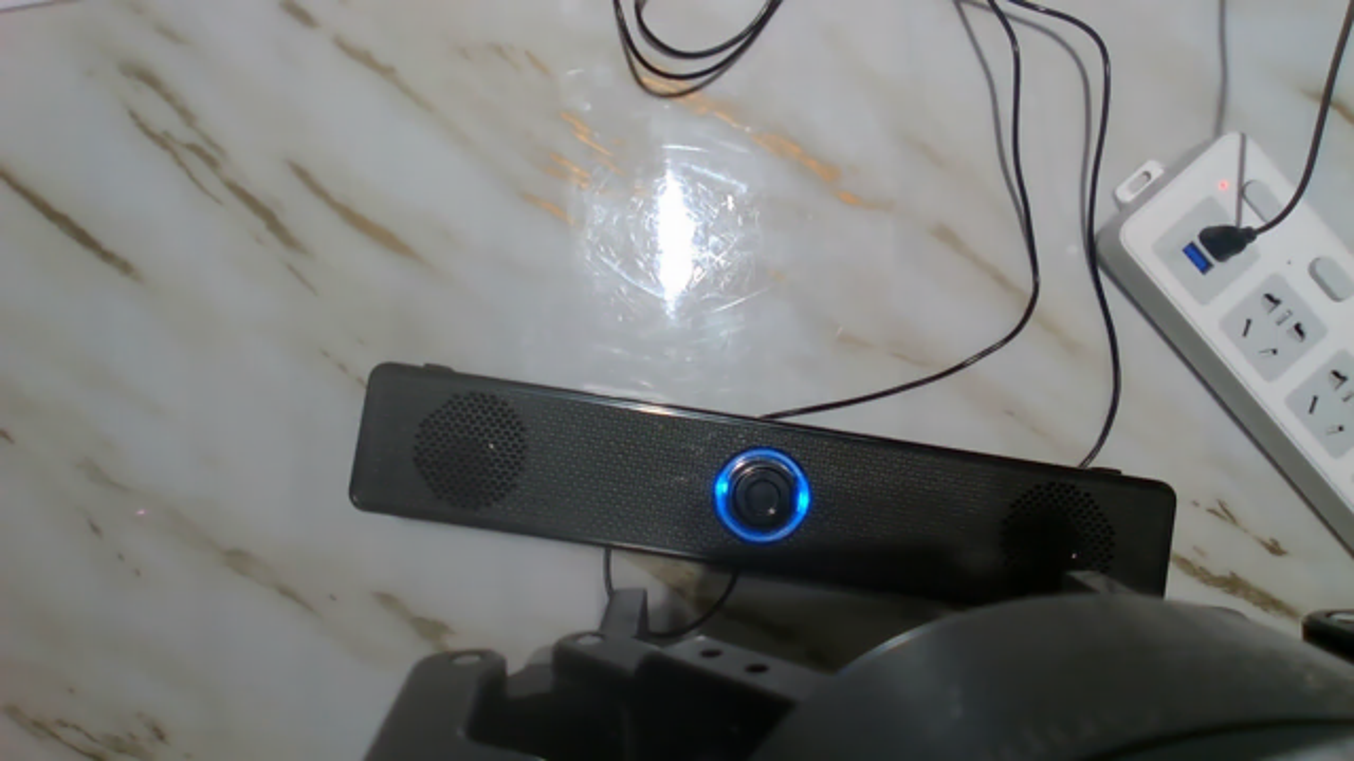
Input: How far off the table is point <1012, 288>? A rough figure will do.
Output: About 0.00 m
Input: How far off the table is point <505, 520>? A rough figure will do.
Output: About 0.06 m
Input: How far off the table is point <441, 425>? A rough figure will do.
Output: About 0.06 m
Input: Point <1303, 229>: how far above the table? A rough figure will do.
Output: About 0.03 m
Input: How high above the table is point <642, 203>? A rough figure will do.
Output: About 0.00 m
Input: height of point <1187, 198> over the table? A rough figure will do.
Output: About 0.03 m
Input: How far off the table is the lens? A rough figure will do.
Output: About 0.43 m
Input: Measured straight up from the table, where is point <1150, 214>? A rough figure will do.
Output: About 0.03 m
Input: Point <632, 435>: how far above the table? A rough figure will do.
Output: About 0.06 m
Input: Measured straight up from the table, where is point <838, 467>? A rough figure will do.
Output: About 0.06 m
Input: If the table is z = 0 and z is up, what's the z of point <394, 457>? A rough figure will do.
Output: About 0.06 m
